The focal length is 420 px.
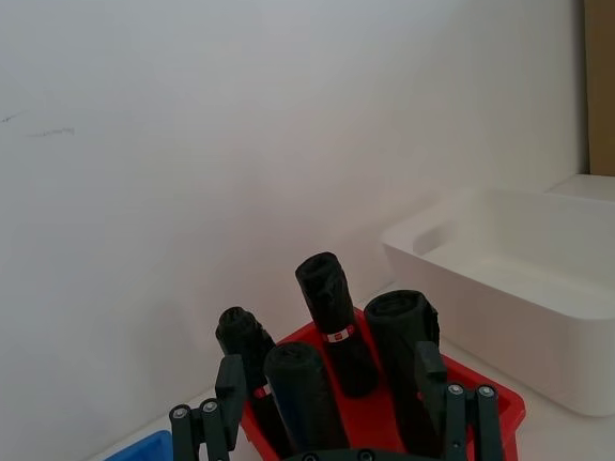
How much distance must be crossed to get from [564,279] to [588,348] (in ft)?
0.791

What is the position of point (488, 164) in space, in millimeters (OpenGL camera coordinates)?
(310, 114, -716)

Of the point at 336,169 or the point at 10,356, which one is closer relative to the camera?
the point at 10,356

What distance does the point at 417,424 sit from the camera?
1.084ft

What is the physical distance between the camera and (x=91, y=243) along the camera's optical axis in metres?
0.455

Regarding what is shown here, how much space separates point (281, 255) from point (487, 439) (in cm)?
43.4

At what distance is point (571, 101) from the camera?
31.14 inches

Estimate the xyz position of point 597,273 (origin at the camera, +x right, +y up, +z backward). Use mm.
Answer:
(342, -50, -490)

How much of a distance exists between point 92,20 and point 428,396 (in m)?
0.455

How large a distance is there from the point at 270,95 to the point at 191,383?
376 mm

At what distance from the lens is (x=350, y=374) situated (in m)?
0.439

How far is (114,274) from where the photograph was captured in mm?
472

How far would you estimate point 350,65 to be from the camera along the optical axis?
0.558 meters

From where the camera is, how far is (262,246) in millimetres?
551

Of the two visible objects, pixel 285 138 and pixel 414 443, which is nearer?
pixel 414 443

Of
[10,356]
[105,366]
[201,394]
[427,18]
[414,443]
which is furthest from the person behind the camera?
[427,18]

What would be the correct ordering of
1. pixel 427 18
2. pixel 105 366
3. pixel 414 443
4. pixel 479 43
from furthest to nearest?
pixel 479 43 → pixel 427 18 → pixel 105 366 → pixel 414 443

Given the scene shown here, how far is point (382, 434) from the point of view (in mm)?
410

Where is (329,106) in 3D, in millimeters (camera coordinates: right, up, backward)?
(30, 165, -556)

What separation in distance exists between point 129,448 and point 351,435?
20.9 cm

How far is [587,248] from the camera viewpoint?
490 mm

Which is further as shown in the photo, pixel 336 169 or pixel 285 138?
pixel 336 169

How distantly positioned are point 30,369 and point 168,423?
0.548 ft
